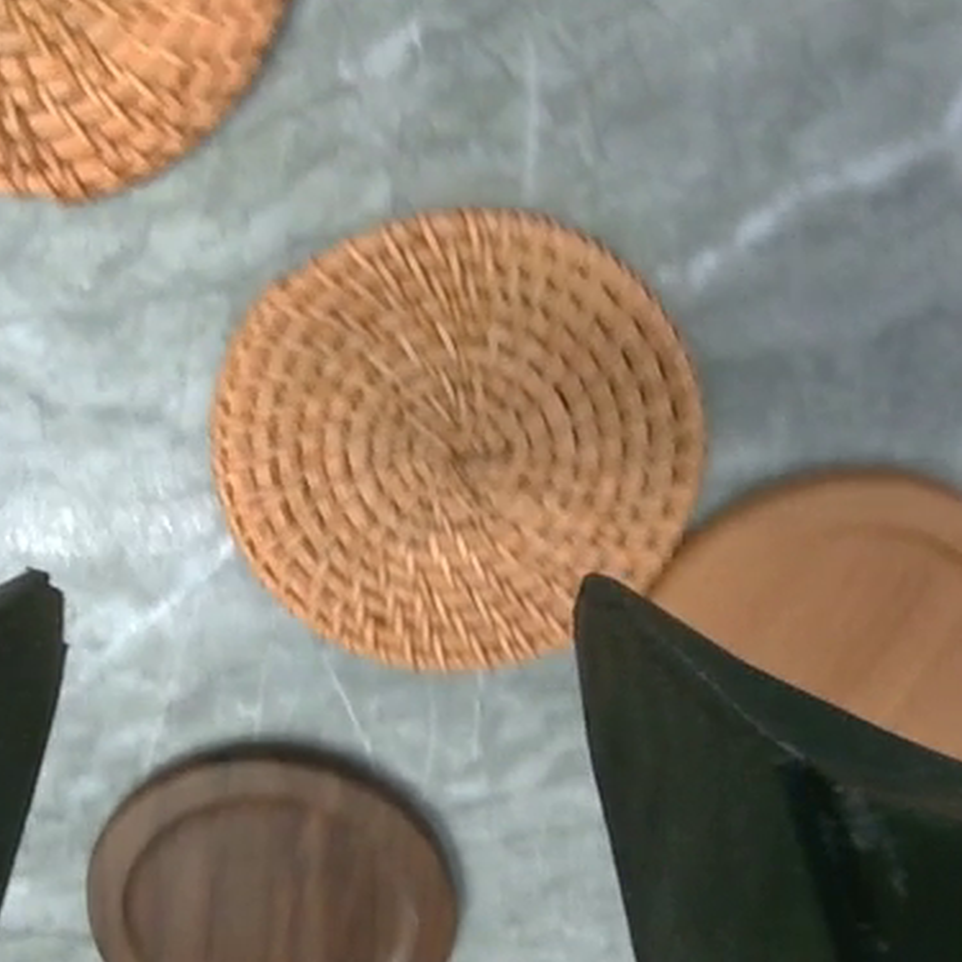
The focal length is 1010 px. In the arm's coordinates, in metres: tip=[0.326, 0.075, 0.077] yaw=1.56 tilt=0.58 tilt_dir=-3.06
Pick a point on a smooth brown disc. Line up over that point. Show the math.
Smooth brown disc: pixel (873, 588)
Where the gripper would land: (348, 474)
Offset right in the image ~ 0.109 m
Offset up in the image ~ -0.024 m
Image right, in the arm's axes = (cos(yaw), sin(yaw)) = (cos(1.56), sin(1.56)) = (0.011, 1.000)
Image up, in the arm's axes = (-sin(yaw), cos(yaw)) = (-1.000, 0.011)
Move = offset right * image right + offset up * image up = 0.109 * (0.011, 1.000) + (-0.024) * (-1.000, 0.011) = (0.025, 0.109) m
New position = tip + move = (0.326, 0.075) + (0.025, 0.109) = (0.351, 0.184) m
Distance to move = sqrt(0.025**2 + 0.109**2) = 0.112 m
Lined up to begin with (within 0.02 m)? 0.112 >= 0.02, so no
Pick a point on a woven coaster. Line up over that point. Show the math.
Woven coaster: pixel (455, 421)
Where the gripper would land: (348, 474)
Offset right in the image ~ 0.022 m
Offset up in the image ~ 0.011 m
Image right, in the arm's axes = (cos(yaw), sin(yaw)) = (cos(1.56), sin(1.56)) = (0.011, 1.000)
Image up, in the arm's axes = (-sin(yaw), cos(yaw)) = (-1.000, 0.011)
Move = offset right * image right + offset up * image up = 0.022 * (0.011, 1.000) + 0.011 * (-1.000, 0.011) = (-0.011, 0.022) m
New position = tip + move = (0.326, 0.075) + (-0.011, 0.022) = (0.315, 0.097) m
Distance to move = sqrt((-0.011)**2 + 0.022**2) = 0.025 m
Lined up to begin with (within 0.02 m)? 0.025 >= 0.02, so no
